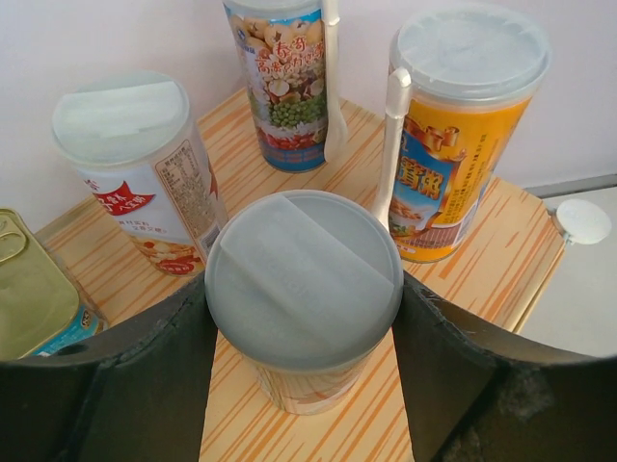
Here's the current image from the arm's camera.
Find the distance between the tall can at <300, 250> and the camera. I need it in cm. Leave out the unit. 12.7
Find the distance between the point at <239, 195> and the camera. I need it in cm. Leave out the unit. 30.1
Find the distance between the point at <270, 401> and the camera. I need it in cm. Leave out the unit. 21.4
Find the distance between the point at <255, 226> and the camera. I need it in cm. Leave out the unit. 13.1
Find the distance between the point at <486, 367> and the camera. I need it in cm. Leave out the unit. 6.5
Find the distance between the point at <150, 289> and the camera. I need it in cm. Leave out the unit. 25.7
